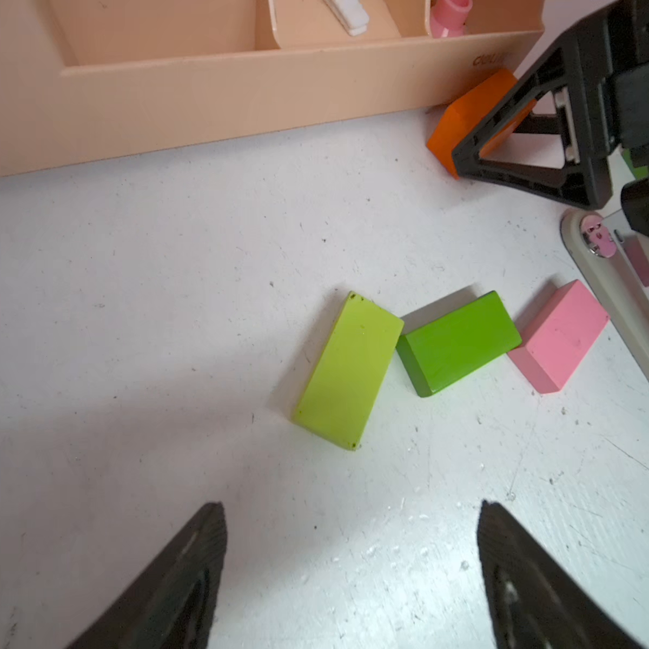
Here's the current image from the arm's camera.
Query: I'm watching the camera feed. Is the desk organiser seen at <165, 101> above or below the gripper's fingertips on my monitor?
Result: above
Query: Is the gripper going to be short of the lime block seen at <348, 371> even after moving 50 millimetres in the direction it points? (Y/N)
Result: Y
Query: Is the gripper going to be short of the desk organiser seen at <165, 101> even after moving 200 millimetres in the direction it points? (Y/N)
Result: N
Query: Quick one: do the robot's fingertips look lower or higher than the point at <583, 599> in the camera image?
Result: higher
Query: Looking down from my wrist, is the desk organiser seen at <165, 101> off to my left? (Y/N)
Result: Y
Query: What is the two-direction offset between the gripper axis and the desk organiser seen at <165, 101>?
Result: 74 millimetres to the left, 95 millimetres up
